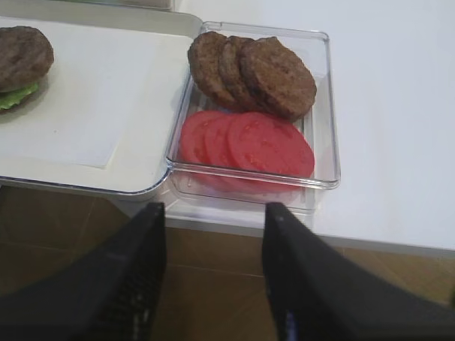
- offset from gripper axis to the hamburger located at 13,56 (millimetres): left: 188, then up: 31
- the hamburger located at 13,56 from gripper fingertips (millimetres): 321
